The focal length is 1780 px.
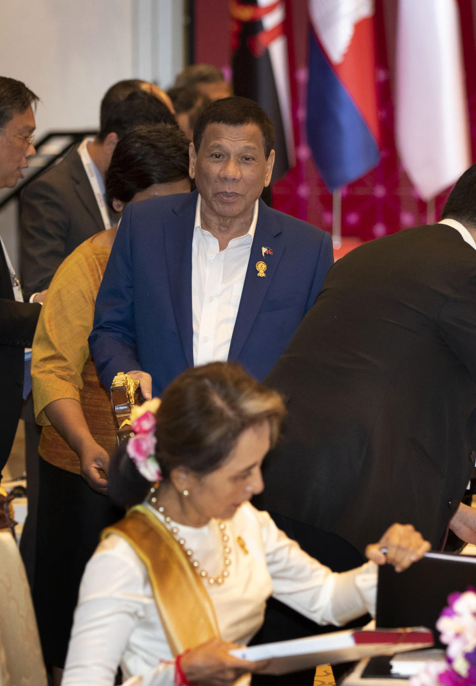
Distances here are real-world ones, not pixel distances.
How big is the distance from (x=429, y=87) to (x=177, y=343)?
28.9 feet

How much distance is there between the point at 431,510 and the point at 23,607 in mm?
906

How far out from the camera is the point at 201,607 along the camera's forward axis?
2936mm

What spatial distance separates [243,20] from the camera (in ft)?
42.5

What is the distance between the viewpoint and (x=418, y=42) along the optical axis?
13.0 metres

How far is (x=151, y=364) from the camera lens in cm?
454

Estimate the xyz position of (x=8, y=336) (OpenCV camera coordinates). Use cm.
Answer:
(-72, -2, 559)

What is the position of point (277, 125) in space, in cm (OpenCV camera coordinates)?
(28, -153, 1250)

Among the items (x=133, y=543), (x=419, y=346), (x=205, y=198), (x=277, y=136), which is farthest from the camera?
(x=277, y=136)

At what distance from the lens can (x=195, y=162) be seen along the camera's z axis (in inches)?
186

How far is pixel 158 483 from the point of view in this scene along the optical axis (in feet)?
10.4

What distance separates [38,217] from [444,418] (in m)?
3.39

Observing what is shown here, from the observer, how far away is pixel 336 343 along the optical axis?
12.9ft

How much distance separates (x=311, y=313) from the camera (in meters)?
4.13

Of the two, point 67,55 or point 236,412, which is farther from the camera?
point 67,55

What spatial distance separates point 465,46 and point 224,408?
1130cm

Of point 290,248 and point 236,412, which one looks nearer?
point 236,412

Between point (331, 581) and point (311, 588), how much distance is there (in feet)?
0.14

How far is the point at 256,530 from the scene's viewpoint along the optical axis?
10.9 feet

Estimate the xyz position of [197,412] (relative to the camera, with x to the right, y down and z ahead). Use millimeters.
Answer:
(-66, 114, 2910)

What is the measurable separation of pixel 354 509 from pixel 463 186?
773 mm

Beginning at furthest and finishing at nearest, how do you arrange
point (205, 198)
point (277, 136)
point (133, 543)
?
point (277, 136)
point (205, 198)
point (133, 543)

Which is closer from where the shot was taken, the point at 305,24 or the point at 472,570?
the point at 472,570
